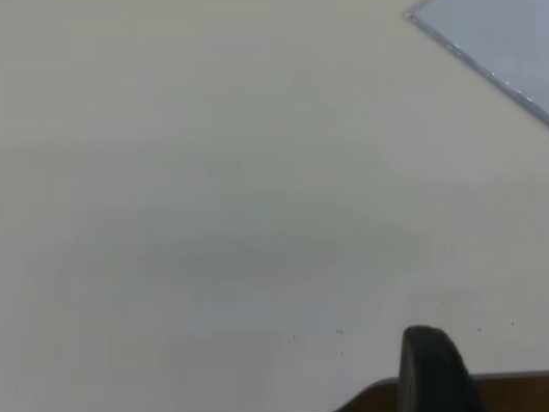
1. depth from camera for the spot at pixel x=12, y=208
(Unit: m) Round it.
Maybe 0.52 metres.
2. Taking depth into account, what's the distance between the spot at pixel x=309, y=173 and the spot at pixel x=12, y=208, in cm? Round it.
Close to 24 centimetres.
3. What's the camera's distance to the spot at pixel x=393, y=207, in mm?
530 millimetres or so.
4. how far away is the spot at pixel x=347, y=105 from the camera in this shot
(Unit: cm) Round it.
The depth is 58 centimetres.
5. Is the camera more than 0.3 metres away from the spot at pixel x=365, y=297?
Yep.
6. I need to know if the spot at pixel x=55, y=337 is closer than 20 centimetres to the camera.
Nope.
